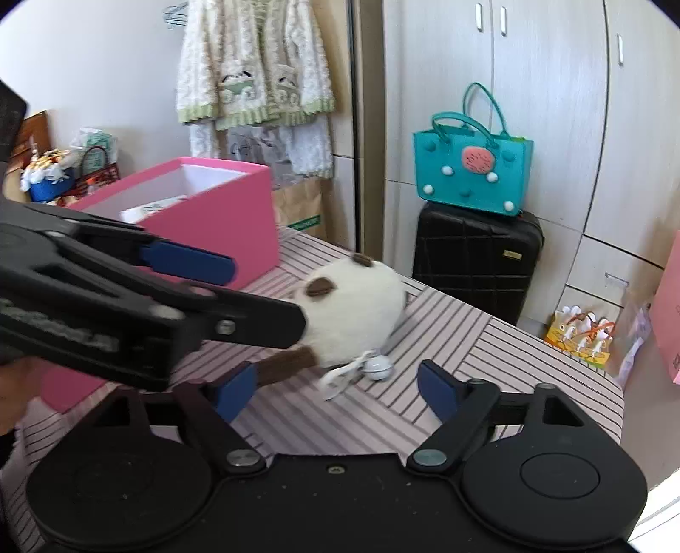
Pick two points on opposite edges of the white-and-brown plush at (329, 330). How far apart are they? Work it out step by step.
Actual size ≈ 6.1 cm
Endpoints: (308, 276), (343, 364)
Apparent size = √((343 - 308)² + (364 - 276)²) = 95 px
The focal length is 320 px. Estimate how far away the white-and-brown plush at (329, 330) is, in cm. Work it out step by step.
Distance = focal length × actual size / apparent size = 320 × 6.1 / 95 = 20.5 cm
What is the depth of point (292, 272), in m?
0.317
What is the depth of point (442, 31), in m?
0.627
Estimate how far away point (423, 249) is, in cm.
82.4
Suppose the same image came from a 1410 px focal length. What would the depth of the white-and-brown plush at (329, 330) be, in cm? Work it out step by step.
Distance = focal length × actual size / apparent size = 1410 × 6.1 / 95 = 90.5 cm
